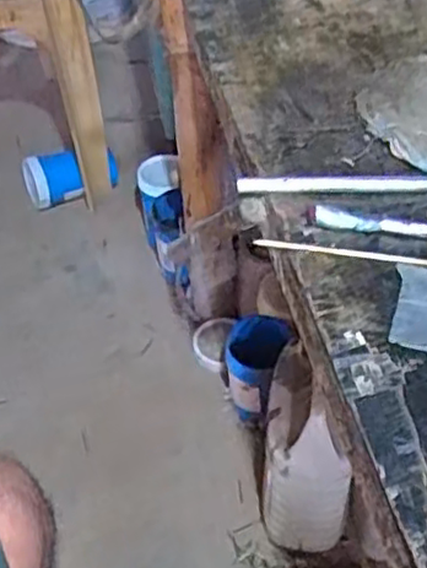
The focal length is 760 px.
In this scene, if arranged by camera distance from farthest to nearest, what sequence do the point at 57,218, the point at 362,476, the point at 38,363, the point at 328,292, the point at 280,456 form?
the point at 57,218 → the point at 38,363 → the point at 280,456 → the point at 328,292 → the point at 362,476

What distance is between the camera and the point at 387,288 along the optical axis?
1.674ft

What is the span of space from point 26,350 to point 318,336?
2.391 ft

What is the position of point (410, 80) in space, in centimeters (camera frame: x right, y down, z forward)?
(17.5, -18.1, 65.8)

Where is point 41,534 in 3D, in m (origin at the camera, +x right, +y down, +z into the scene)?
(-0.099, 0.145, 0.462)

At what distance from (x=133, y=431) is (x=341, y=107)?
57.7 cm

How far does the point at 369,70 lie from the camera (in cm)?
68.7

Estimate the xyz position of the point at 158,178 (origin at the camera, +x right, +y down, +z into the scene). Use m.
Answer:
(-0.085, -0.166, 1.206)

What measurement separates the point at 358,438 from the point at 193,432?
620 mm

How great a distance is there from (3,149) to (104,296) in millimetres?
439

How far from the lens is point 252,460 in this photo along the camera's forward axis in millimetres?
1019

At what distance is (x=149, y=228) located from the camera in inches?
47.94

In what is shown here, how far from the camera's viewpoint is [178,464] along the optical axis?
1.013 meters

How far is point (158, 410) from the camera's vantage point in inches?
42.25

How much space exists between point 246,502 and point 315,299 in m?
0.552

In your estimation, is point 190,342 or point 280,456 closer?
point 280,456

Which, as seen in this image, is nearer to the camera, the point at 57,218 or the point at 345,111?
the point at 345,111

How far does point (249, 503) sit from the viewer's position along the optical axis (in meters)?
0.984

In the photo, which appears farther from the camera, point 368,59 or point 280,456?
point 280,456

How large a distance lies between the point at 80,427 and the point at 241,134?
55.9 cm

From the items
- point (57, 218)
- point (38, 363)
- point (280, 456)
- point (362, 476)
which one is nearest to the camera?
point (362, 476)

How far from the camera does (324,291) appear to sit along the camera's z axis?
1.664 feet

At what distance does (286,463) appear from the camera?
2.625 ft
